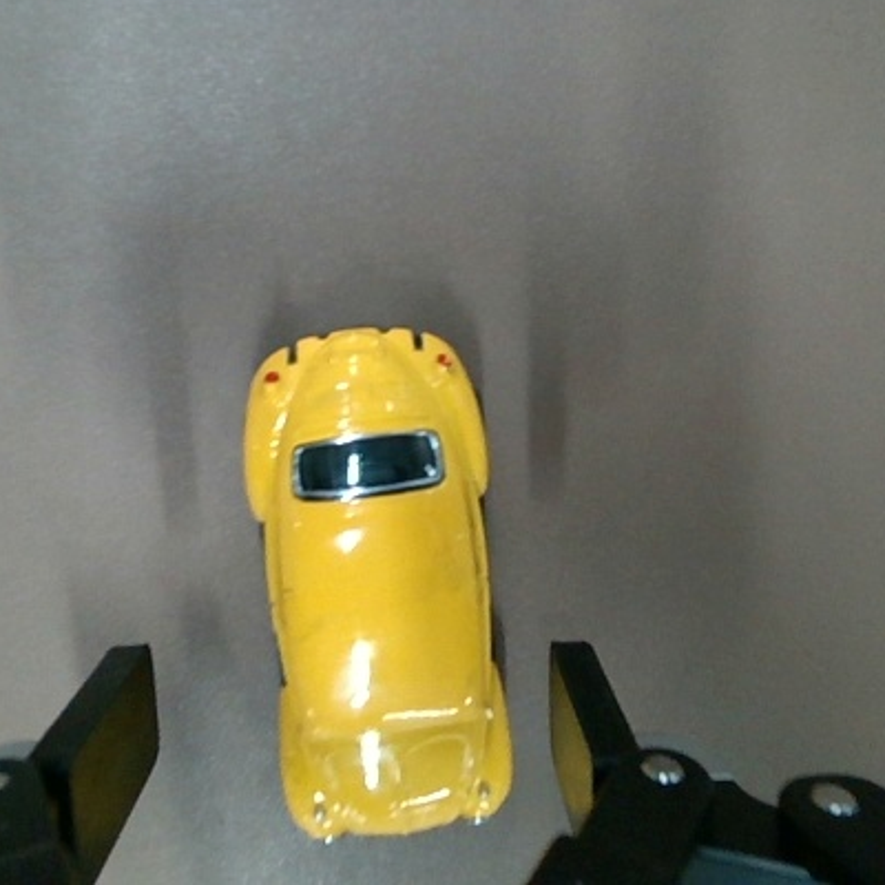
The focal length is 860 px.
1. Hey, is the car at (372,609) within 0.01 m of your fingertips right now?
no
